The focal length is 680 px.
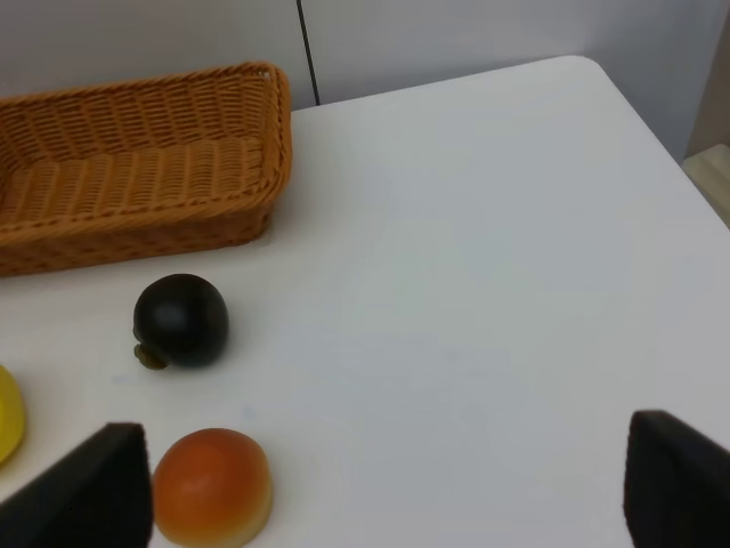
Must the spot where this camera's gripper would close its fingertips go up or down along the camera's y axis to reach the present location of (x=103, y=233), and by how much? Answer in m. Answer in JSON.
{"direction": "up", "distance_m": 0.063}

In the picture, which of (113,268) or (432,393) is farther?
(113,268)

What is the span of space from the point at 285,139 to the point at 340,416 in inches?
8.61

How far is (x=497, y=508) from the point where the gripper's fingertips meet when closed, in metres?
0.284

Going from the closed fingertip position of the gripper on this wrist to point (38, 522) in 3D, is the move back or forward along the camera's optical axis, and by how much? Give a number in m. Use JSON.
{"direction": "back", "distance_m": 0.036}

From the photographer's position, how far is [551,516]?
0.372 meters

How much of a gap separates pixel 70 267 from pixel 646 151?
0.465 m

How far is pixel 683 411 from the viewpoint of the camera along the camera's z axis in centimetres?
40.3

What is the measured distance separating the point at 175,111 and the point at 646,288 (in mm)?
411

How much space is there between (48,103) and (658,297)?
511 millimetres

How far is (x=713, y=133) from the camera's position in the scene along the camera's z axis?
76.0 cm

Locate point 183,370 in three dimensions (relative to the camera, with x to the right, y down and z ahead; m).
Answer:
(-0.121, 0.062, 0.466)

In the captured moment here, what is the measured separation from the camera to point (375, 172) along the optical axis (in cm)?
57.8

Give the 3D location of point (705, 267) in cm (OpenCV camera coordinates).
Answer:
(23.2, -0.7, 47.0)

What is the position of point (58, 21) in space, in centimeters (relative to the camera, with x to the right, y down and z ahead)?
(-25.7, -21.7, 58.6)

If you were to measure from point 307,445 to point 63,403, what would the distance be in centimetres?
17.2

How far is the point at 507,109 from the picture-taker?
61.4cm

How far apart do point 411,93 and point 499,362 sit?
0.311 metres

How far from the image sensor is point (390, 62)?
2.109 ft

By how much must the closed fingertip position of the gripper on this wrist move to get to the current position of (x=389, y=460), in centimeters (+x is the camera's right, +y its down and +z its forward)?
(1.1, 7.6, 28.5)

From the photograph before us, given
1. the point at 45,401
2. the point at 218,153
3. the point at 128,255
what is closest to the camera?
the point at 45,401

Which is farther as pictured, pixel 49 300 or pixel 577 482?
pixel 49 300

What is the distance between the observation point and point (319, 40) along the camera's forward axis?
620 millimetres

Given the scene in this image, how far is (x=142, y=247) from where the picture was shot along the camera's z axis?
1.716 ft

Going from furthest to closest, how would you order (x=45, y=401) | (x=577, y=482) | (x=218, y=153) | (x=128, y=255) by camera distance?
(x=218, y=153), (x=128, y=255), (x=45, y=401), (x=577, y=482)

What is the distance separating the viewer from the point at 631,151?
55.7 centimetres

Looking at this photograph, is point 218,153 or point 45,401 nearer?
point 45,401
